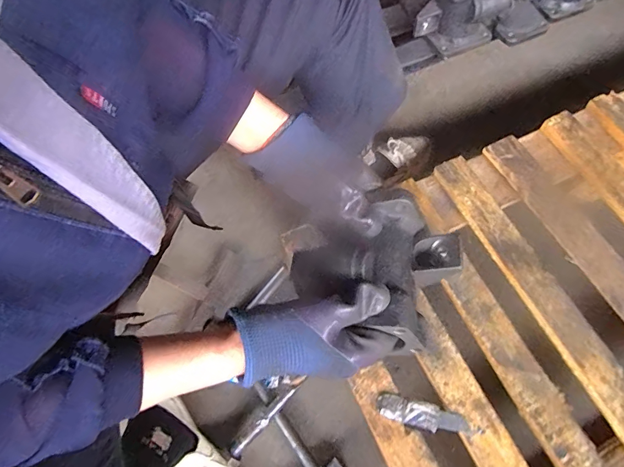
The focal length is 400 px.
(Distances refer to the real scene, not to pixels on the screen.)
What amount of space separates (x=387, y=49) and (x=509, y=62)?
527 mm

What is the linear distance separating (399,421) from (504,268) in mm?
261

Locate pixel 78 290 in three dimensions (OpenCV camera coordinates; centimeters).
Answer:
(-12.2, 3.0, 20.9)

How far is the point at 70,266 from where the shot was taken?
201 mm

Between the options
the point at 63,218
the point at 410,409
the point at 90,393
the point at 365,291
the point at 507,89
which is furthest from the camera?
the point at 507,89

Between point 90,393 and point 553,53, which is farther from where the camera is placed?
point 553,53

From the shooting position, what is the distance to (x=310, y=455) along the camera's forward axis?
59.7 centimetres

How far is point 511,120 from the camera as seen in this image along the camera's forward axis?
0.859 m

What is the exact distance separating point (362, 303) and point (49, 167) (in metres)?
0.239

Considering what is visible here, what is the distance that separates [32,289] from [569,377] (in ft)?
2.412

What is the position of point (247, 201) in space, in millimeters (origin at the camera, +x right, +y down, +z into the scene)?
(-121, -61, 757)

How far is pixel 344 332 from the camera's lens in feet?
1.054

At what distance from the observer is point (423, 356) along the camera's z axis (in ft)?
1.705

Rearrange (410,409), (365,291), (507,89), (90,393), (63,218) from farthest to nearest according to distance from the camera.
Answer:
(507,89), (410,409), (365,291), (90,393), (63,218)

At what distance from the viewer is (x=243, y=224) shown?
2.441 ft

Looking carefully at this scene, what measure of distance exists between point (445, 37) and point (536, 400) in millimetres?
618

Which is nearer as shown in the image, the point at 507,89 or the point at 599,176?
the point at 599,176

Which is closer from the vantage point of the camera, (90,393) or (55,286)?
(55,286)

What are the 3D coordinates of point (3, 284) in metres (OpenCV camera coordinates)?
(-0.131, 0.022, 0.170)

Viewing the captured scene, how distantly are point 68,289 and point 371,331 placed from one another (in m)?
0.224

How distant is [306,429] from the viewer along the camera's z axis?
61.6 centimetres

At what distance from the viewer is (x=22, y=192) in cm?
16.0

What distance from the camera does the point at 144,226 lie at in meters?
0.230
